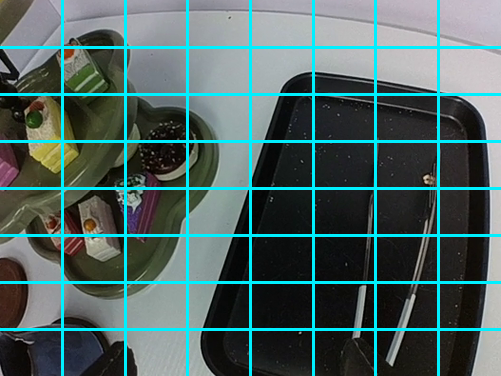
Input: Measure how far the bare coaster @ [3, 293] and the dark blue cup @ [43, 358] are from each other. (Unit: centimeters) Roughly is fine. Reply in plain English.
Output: 20 cm
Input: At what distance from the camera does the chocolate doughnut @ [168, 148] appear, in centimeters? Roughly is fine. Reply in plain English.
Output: I'd estimate 35 cm.
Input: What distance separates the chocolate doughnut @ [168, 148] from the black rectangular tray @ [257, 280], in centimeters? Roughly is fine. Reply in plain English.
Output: Roughly 17 cm.
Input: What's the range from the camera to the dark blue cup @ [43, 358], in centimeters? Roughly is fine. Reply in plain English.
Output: Looks like 22 cm.
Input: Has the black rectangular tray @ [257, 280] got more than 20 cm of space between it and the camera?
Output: yes
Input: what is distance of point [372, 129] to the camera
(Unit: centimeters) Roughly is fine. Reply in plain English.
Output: The camera is 35 cm from point [372, 129].
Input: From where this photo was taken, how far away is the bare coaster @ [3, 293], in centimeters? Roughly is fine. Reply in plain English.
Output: Maybe 34 cm.
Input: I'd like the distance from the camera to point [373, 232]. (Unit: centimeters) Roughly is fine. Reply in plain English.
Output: Around 30 cm.
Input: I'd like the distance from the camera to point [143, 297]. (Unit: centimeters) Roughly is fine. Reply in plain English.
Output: Roughly 31 cm from the viewpoint.
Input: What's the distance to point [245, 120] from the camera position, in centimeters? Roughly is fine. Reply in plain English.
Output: 39 cm or so.
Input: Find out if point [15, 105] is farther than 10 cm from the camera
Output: yes
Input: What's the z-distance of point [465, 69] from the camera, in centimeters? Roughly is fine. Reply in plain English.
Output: Looks like 36 cm.
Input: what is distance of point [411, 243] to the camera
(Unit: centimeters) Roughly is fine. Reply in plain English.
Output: I'd estimate 29 cm.
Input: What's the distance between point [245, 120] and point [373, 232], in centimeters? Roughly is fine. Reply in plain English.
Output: Looks like 20 cm.
